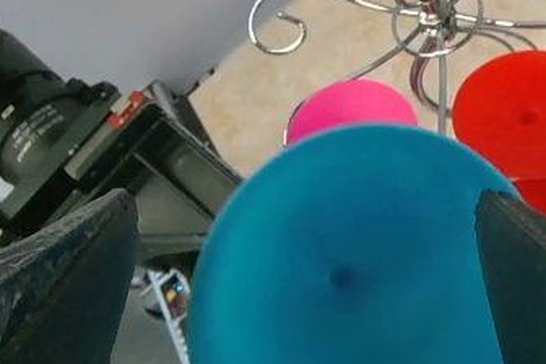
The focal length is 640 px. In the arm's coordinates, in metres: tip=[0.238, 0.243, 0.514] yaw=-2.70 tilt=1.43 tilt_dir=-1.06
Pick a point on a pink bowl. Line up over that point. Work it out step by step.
Pink bowl: at (361, 101)
Where the gripper would land: (349, 234)
Error right in the image ≈ -0.045 m
Error up in the image ≈ 0.130 m
Image right, in the arm's axes = (cos(yaw), sin(yaw)) = (cos(-2.70), sin(-2.70)) = (-0.904, -0.427)
Image up, in the arm's axes = (-sin(yaw), cos(yaw)) = (0.427, -0.904)
Move = error right · image right + error up · image up = -0.045 · (-0.904, -0.427) + 0.130 · (0.427, -0.904) = (0.096, -0.098) m
Target = tip + move = (0.238, 0.243) + (0.096, -0.098) = (0.334, 0.145) m
Length of the move = √(0.096² + (-0.098)²) = 0.137 m
Lined up already (within 0.02 m)? 0.137 ≥ 0.02, so no
